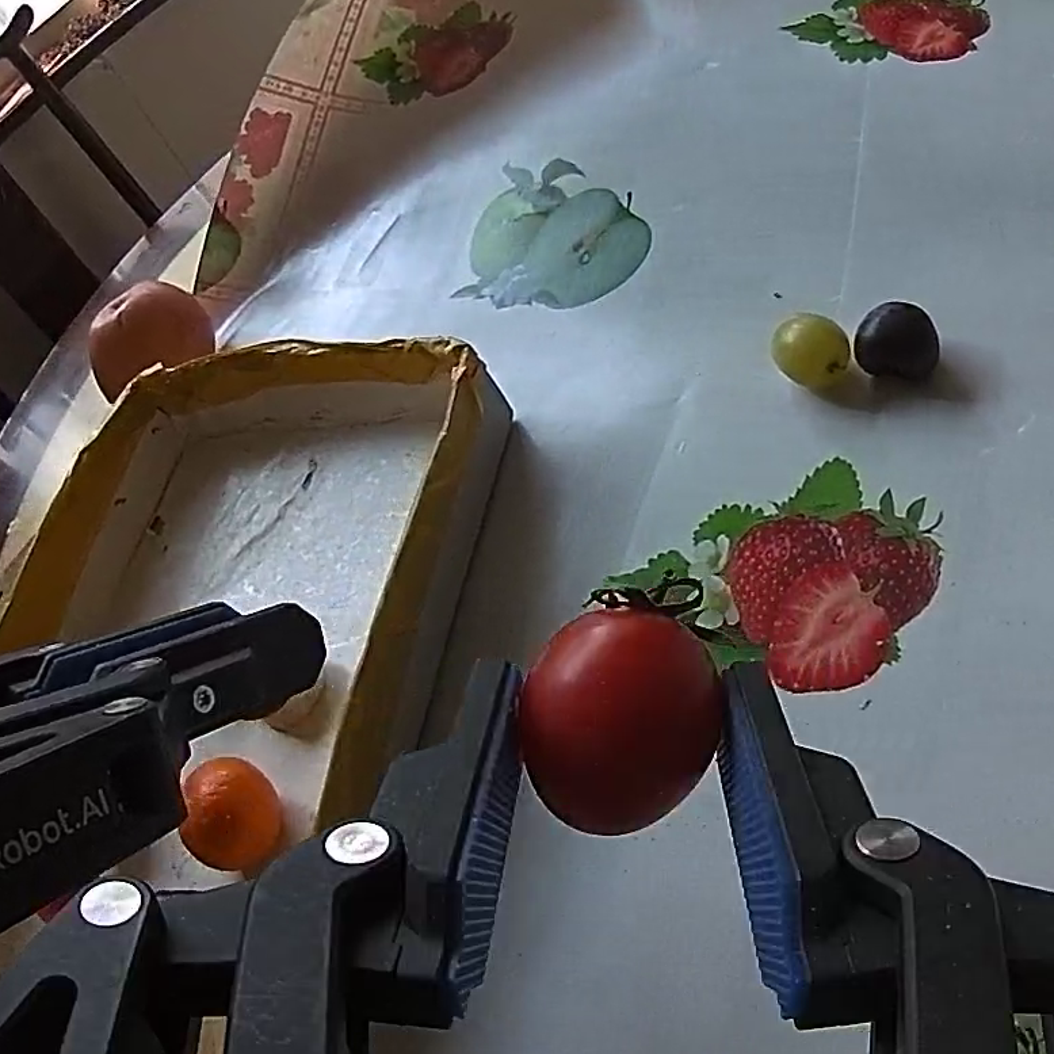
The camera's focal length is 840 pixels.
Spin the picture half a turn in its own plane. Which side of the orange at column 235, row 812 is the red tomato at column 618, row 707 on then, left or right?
left

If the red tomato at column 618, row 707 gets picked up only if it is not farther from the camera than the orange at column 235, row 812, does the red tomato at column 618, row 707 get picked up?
yes

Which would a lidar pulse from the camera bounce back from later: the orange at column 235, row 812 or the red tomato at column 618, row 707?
the orange

